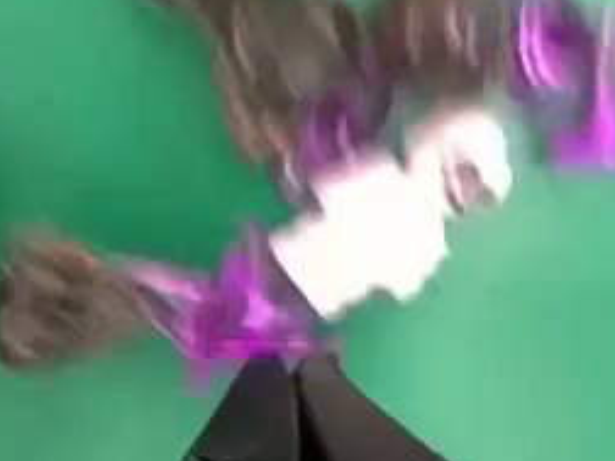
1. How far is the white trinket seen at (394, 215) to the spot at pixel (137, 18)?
Approx. 4.8 cm.
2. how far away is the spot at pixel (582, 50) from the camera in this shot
Approx. 12.3 cm.
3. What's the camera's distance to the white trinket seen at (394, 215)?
Approx. 12.0 cm.
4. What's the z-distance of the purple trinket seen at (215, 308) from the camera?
Approx. 12.4 cm.
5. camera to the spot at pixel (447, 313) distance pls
Approx. 12.7 cm.
